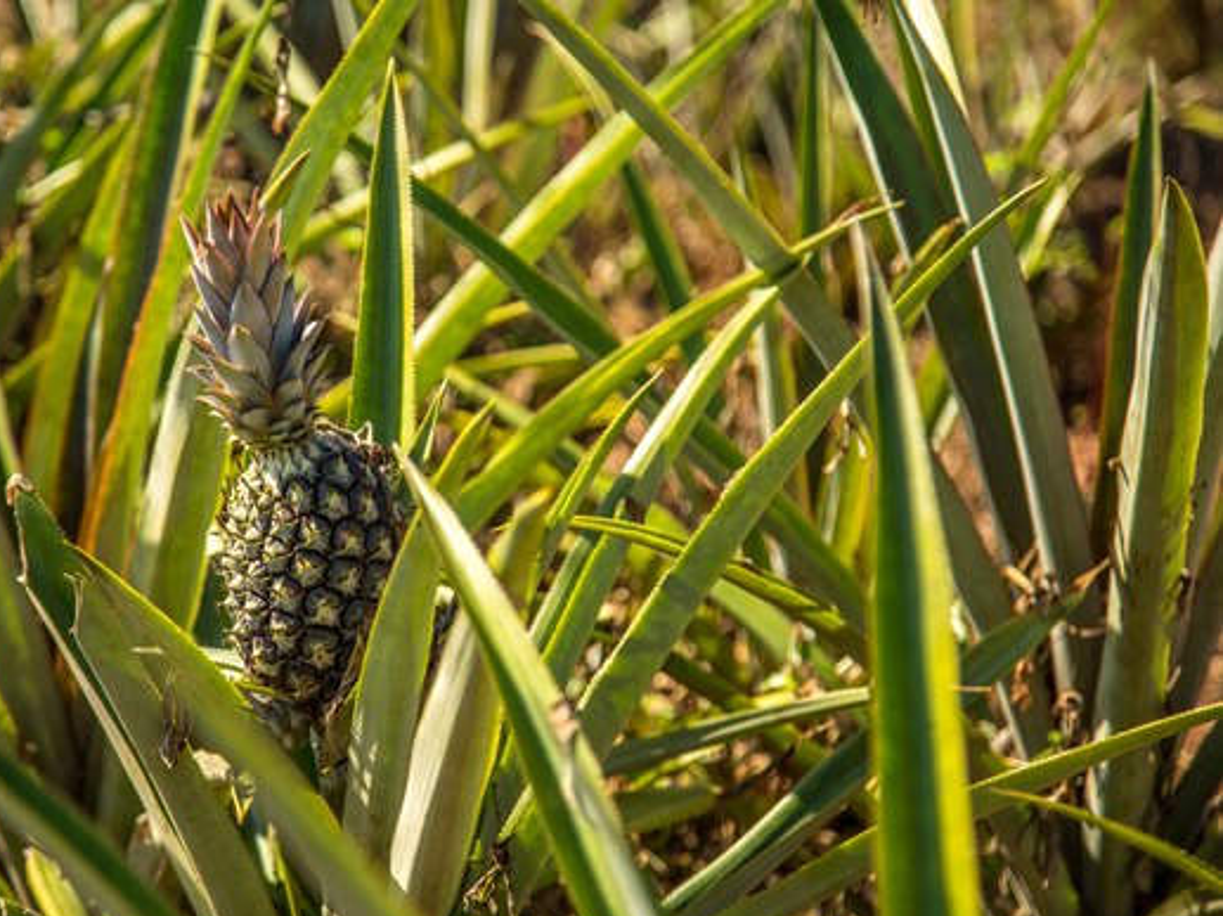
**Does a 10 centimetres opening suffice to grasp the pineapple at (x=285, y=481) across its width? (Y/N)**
Y

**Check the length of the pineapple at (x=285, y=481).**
I'd put the pineapple at (x=285, y=481) at 26.6 centimetres.

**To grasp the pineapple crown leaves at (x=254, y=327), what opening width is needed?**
Just about 6.2 centimetres.

